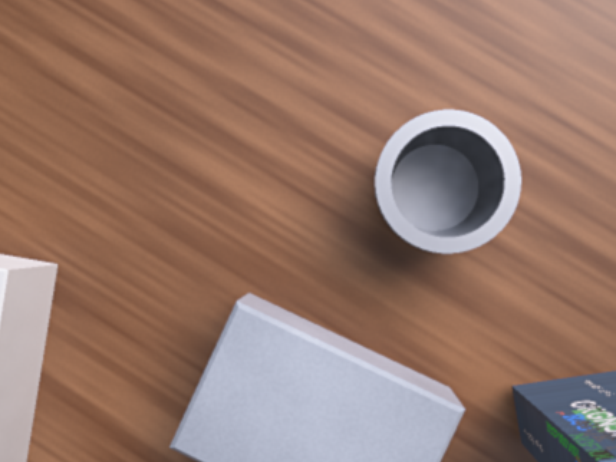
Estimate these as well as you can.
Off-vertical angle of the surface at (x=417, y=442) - 90°
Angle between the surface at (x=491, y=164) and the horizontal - 86°
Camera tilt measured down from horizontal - 87°
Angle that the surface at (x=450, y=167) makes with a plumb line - 90°
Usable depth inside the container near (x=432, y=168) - 1.9 cm
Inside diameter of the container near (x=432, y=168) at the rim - 2.4 cm
